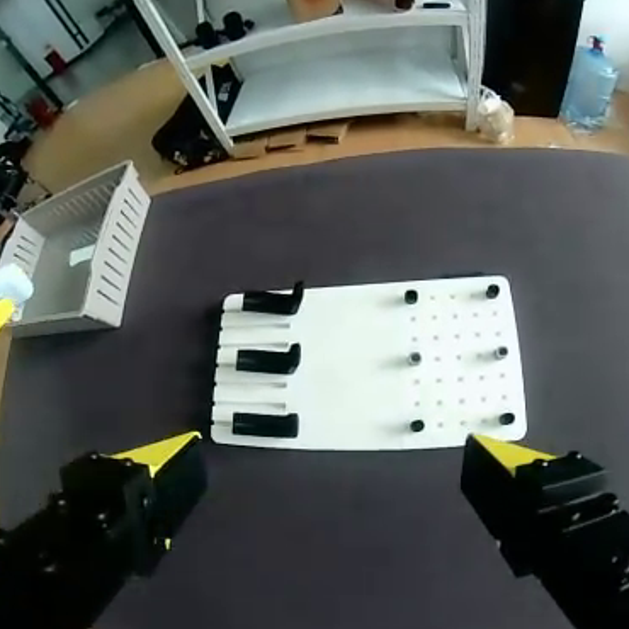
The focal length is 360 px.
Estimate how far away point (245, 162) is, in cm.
154.4
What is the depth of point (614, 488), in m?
0.242
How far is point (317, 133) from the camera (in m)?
1.465
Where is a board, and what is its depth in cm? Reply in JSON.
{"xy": [366, 364], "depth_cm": 32.7}
